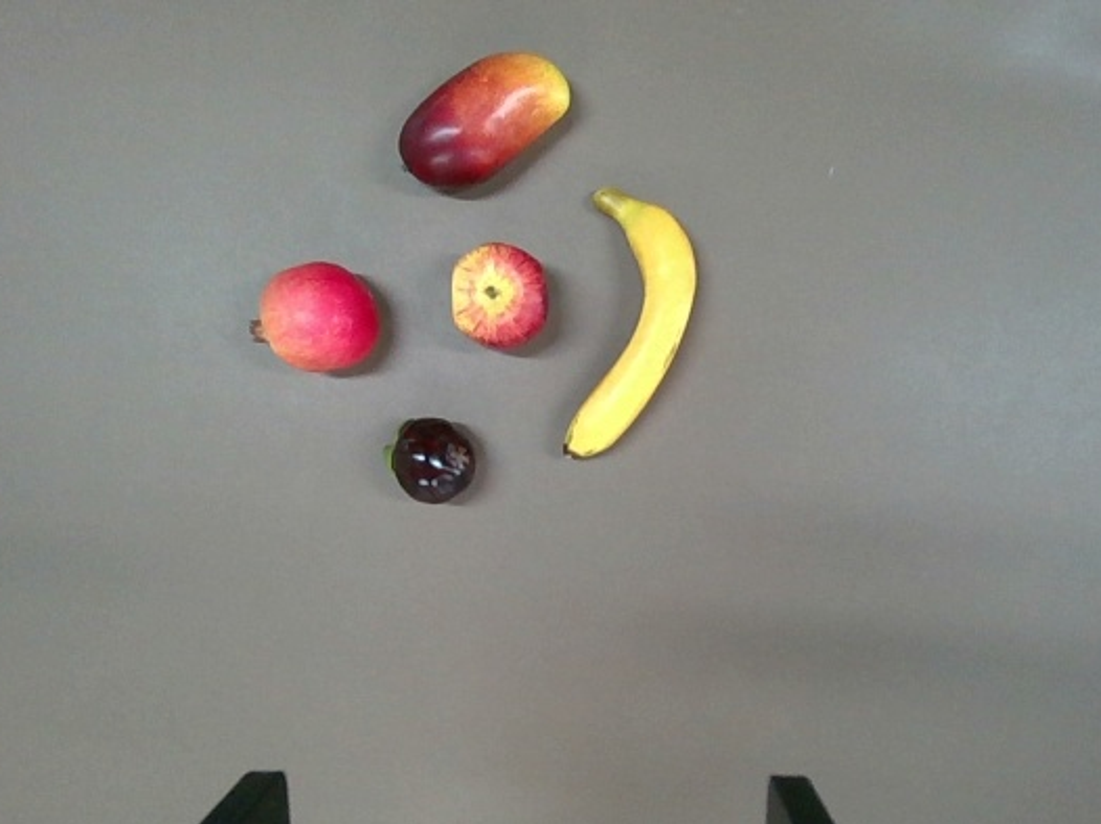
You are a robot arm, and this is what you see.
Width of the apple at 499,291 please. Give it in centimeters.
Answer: 6.1 centimeters
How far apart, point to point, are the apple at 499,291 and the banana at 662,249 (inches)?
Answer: 4.6 inches
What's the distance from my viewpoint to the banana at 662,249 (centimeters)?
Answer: 55.7 centimeters
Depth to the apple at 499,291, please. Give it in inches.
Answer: 21.1 inches
